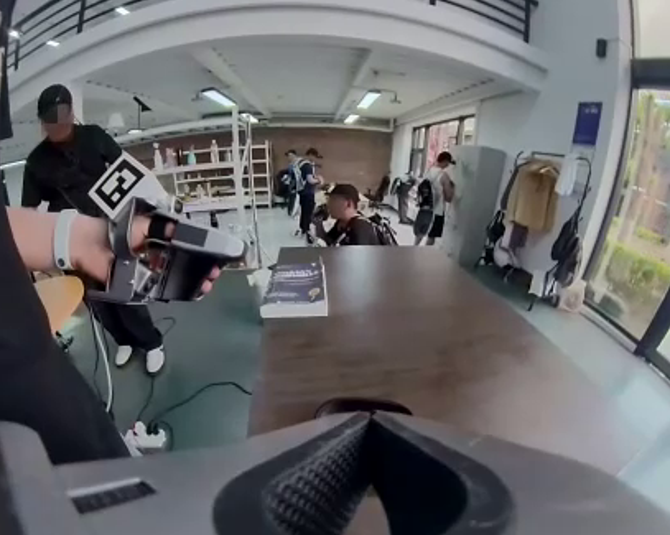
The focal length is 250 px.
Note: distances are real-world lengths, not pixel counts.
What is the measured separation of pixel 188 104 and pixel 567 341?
23.606 ft

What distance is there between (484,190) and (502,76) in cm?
147.3

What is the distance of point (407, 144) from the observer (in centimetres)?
505.6

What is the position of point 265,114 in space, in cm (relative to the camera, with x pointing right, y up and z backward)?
(-160.2, 342.3, -521.6)

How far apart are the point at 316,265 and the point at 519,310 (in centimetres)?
227.6

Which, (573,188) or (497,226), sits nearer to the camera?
(573,188)

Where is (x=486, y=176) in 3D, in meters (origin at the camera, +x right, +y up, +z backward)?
(2.016, 1.290, -2.958)

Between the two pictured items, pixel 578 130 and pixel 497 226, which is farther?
pixel 497 226

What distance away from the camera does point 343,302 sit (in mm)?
765

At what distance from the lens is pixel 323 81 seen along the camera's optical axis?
3.983m

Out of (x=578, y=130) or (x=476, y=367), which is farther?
(x=578, y=130)

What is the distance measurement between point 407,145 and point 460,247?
9.604 feet

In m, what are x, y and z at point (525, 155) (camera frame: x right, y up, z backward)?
(2.109, 1.347, -2.252)

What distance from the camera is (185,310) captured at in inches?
84.17

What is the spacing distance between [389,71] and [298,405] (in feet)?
14.506

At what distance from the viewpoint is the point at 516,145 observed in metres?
2.628

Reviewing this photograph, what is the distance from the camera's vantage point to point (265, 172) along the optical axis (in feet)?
18.185

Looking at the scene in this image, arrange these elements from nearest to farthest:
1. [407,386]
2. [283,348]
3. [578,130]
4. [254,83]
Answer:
[407,386] < [283,348] < [578,130] < [254,83]

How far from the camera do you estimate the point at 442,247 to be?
3.896 metres

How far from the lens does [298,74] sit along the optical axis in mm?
3677

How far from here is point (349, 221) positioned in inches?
65.85

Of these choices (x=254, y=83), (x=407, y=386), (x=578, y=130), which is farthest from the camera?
(x=254, y=83)

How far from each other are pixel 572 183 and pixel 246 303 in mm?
3278
